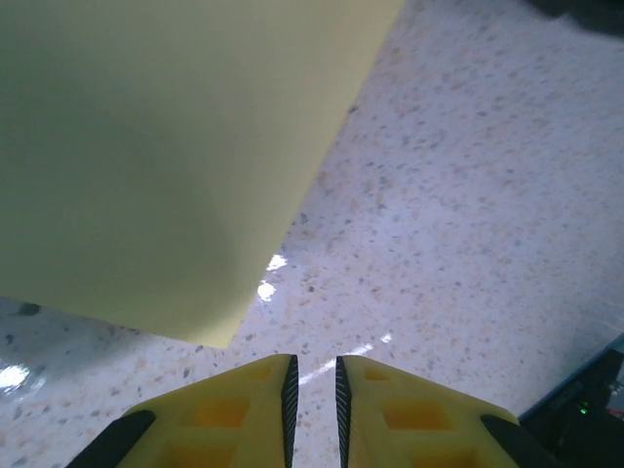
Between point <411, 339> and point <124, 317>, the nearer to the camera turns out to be point <124, 317>.
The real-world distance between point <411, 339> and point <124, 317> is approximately 0.12 m.
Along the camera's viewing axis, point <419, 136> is 0.13 m out.
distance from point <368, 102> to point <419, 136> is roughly 0.03 m
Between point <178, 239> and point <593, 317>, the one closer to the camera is point <178, 239>.
